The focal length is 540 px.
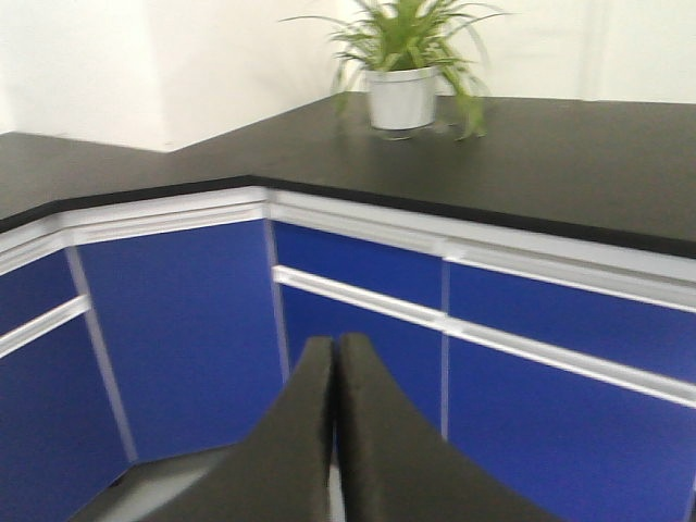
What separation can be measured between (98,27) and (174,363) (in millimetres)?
761

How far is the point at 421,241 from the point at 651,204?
1.037 ft

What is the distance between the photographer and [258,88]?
1393mm

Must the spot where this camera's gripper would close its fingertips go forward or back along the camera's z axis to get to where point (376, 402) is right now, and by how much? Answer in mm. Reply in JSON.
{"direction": "back", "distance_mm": 29}

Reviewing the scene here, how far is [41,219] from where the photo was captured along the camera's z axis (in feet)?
3.26

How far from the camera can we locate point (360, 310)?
3.207 feet

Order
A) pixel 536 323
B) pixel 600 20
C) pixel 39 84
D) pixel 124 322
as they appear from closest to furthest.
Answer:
1. pixel 536 323
2. pixel 124 322
3. pixel 600 20
4. pixel 39 84

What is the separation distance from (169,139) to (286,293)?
43.6 cm

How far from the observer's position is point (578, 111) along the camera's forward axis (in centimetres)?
120.4

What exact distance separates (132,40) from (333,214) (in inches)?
24.20

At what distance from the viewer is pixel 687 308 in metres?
0.67

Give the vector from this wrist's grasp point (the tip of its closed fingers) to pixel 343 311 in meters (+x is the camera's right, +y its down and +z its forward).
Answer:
(0.015, 0.110, 0.890)

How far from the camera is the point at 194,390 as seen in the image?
4.020 feet

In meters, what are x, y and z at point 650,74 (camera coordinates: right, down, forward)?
(0.718, -0.371, 1.230)

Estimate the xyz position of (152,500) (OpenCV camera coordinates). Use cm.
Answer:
(-43.5, 63.0, 129.6)

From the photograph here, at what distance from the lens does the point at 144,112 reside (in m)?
1.18

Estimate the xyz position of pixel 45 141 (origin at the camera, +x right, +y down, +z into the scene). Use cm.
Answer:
(-72.4, -23.9, 135.5)

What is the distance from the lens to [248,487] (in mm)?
65

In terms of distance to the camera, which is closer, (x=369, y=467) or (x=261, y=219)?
(x=369, y=467)

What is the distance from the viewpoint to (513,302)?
798 millimetres

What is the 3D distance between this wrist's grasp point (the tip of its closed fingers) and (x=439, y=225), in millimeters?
706

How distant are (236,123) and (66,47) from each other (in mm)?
431

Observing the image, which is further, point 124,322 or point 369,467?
point 124,322

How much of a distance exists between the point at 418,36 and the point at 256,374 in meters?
0.82

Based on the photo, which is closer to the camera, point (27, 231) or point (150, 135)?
point (27, 231)

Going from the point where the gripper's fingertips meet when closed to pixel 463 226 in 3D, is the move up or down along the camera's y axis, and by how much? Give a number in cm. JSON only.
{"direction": "up", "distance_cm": 4.6}

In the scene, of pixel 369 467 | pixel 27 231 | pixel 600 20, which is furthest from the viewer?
pixel 600 20
